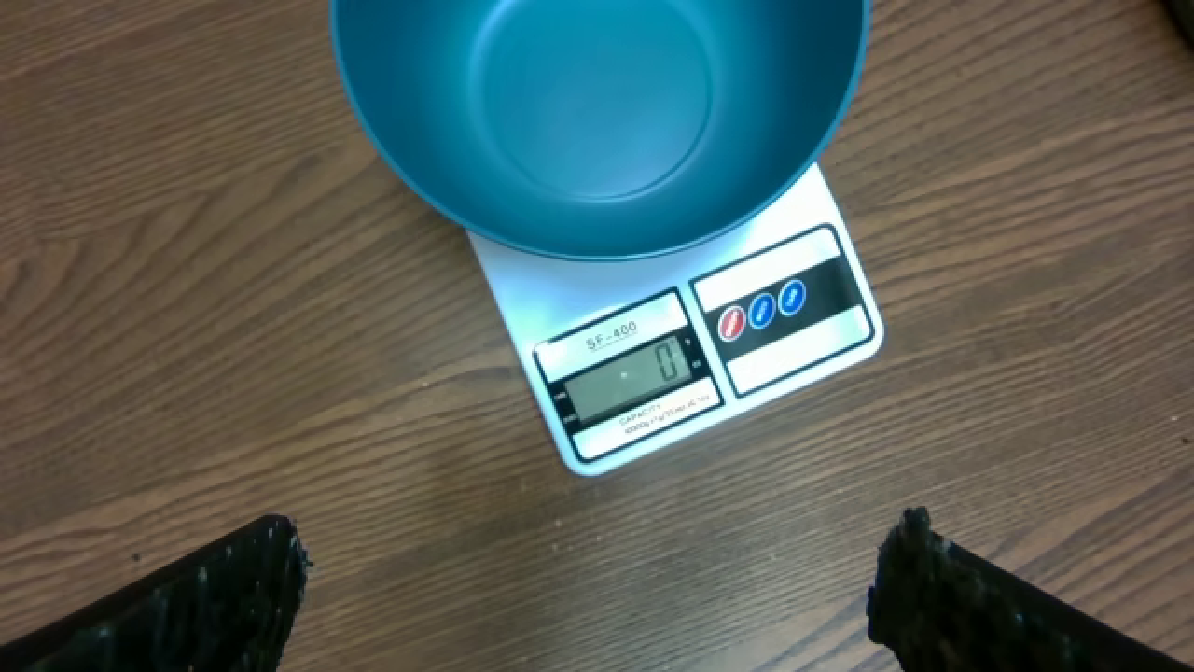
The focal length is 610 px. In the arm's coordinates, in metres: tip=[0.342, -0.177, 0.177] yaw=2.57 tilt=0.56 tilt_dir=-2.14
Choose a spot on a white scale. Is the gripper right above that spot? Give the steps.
White scale: pixel (665, 342)
Where the gripper would land: (596, 457)
Offset right in the image ~ 0.029 m
Offset up in the image ~ 0.049 m
Image right, in the arm's axes = (cos(yaw), sin(yaw)) = (cos(2.57), sin(2.57)) = (-0.841, 0.541)
Image up, in the arm's axes = (-sin(yaw), cos(yaw)) = (-0.541, -0.841)
Move = offset right * image right + offset up * image up = 0.029 * (-0.841, 0.541) + 0.049 * (-0.541, -0.841) = (-0.051, -0.026) m
Goal = tip + move = (0.342, -0.177) + (-0.051, -0.026) = (0.291, -0.203) m
Length of the move = sqrt((-0.051)**2 + (-0.026)**2) = 0.057 m
Lined up (within 0.02 m)? 0.057 >= 0.02, so no
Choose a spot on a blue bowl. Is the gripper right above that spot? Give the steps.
Blue bowl: pixel (599, 127)
Where the gripper would land: (596, 457)
Offset right in the image ~ 0.000 m
Offset up in the image ~ 0.135 m
Image right, in the arm's axes = (cos(yaw), sin(yaw)) = (cos(2.57), sin(2.57)) = (-0.841, 0.541)
Image up, in the arm's axes = (-sin(yaw), cos(yaw)) = (-0.541, -0.841)
Move = offset right * image right + offset up * image up = 0.000 * (-0.841, 0.541) + 0.135 * (-0.541, -0.841) = (-0.073, -0.114) m
Goal = tip + move = (0.342, -0.177) + (-0.073, -0.114) = (0.269, -0.291) m
Length of the move = sqrt((-0.073)**2 + (-0.114)**2) = 0.135 m
Lined up (within 0.02 m)? 0.135 >= 0.02, so no
